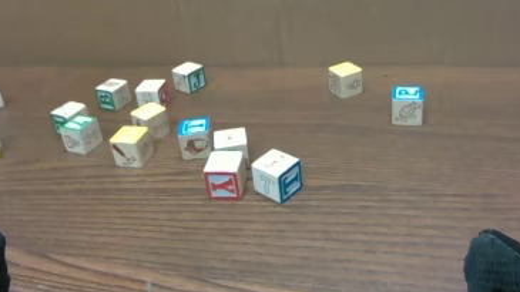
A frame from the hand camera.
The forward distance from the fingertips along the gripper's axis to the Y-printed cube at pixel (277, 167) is 25 cm.
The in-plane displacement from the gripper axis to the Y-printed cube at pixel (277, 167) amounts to 2 cm right and 15 cm down.
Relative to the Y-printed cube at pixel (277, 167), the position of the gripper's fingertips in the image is lower.
